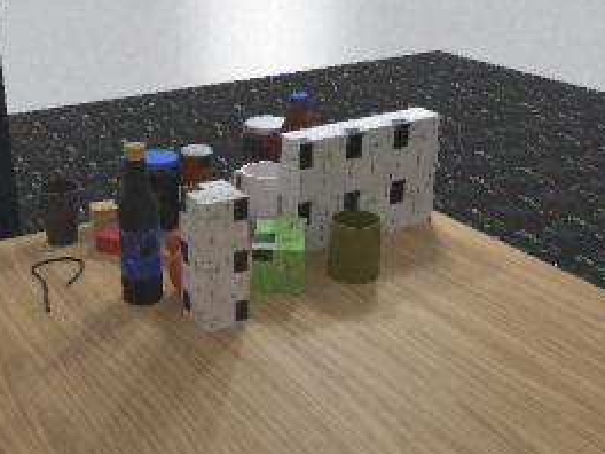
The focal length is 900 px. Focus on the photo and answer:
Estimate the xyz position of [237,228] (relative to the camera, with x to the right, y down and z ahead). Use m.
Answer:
(-0.086, 0.001, 1.180)

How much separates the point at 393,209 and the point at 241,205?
17.27 inches

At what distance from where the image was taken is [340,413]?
104.5 cm

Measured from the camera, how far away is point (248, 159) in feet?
5.393

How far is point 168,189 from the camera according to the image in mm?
1513

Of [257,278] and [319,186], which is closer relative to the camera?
[257,278]

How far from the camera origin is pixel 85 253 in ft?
4.745

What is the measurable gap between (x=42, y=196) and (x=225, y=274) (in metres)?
0.410

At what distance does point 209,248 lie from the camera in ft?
3.838

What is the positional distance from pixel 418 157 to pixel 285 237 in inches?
12.51

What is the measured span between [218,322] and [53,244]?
40.4cm

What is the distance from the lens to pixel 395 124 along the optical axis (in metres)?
1.486

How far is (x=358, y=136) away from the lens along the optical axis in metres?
1.449

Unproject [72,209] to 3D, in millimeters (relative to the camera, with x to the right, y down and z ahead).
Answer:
(-377, -29, 1450)

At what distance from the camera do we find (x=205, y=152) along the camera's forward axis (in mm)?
1514
